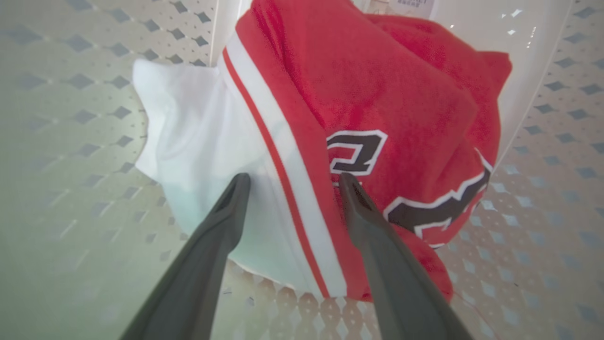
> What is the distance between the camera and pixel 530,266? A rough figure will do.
roughly 100 mm
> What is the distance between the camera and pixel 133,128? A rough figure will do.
roughly 101 mm
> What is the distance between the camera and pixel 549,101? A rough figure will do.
roughly 116 mm
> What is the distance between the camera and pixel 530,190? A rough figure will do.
roughly 112 mm
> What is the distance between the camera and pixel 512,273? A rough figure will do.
roughly 106 mm
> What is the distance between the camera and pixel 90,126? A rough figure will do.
roughly 84 mm
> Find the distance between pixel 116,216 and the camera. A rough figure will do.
roughly 94 mm
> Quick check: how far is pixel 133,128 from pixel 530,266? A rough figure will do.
roughly 192 mm
